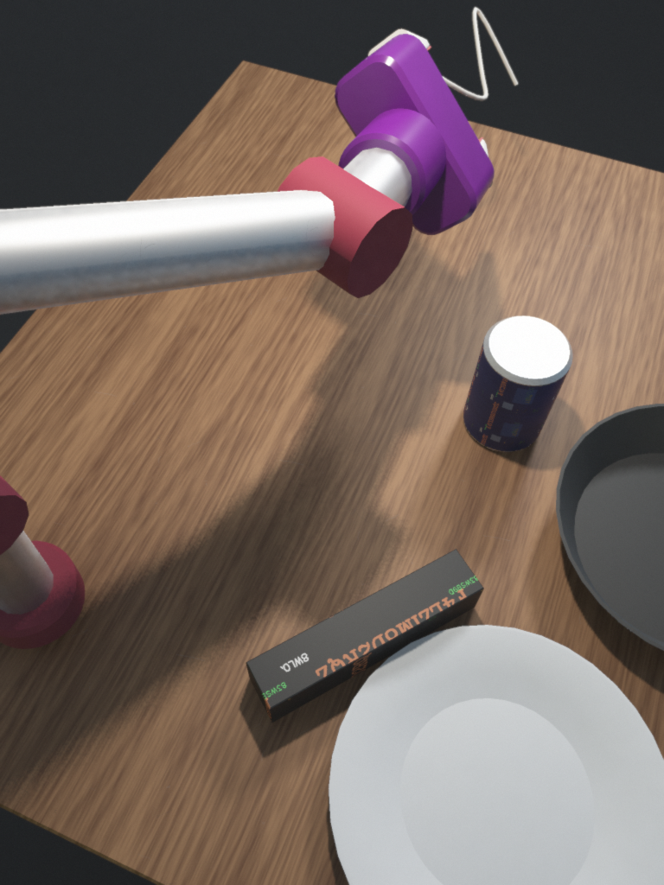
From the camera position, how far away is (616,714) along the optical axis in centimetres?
57.5

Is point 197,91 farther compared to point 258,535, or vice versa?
point 197,91

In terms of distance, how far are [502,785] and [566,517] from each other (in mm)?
219

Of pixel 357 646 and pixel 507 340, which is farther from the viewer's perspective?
pixel 507 340

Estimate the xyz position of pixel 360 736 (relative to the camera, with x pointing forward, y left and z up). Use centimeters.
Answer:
(56.3, -2.1, -21.3)

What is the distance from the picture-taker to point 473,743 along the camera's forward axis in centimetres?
57.4

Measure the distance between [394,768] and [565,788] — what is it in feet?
0.41

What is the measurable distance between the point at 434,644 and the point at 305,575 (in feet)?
0.40

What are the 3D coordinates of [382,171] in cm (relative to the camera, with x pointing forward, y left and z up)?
(49.2, -3.2, 17.2)

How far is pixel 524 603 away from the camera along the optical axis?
638 millimetres

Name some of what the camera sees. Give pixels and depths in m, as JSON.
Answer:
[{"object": "box", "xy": [363, 634], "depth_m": 0.577}]

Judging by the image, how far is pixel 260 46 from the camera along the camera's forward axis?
2387 millimetres

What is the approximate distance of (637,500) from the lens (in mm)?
688

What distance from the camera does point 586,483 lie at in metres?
0.69

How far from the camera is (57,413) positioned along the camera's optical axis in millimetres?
728

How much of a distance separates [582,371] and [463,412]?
13.7 cm

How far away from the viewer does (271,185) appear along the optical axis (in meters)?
0.91

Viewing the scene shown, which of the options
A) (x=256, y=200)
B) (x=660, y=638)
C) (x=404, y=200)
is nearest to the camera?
(x=256, y=200)
